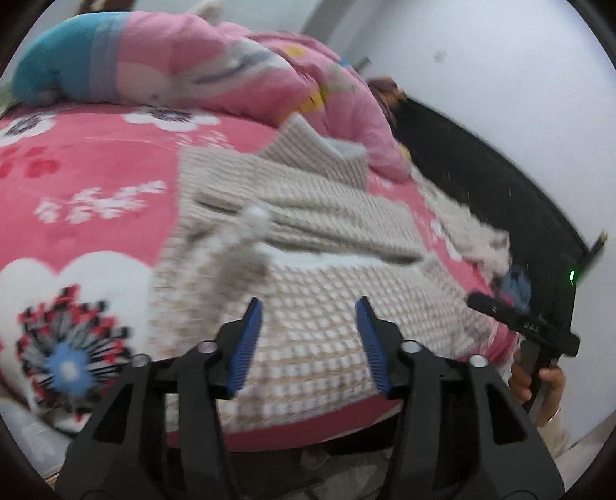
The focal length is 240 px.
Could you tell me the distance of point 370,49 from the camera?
1754 mm

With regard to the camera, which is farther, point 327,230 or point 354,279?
point 327,230

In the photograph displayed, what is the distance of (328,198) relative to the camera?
0.34m

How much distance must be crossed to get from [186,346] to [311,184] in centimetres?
29.3

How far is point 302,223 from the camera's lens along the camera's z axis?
28.8cm

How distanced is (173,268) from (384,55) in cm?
237.4

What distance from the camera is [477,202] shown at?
2.736ft

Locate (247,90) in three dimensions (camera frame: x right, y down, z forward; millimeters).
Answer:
(-175, -438, 546)

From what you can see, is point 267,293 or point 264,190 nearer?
point 267,293

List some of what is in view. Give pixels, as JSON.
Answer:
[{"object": "pink floral bed", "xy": [96, 173]}]

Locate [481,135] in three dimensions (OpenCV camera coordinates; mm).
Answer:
(841, -543, 839)

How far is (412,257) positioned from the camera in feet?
1.26

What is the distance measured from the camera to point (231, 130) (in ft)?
1.67

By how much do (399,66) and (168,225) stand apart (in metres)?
2.03

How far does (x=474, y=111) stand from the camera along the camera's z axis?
2.827ft

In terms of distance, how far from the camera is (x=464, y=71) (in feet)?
2.88

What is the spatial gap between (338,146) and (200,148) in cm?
27.7
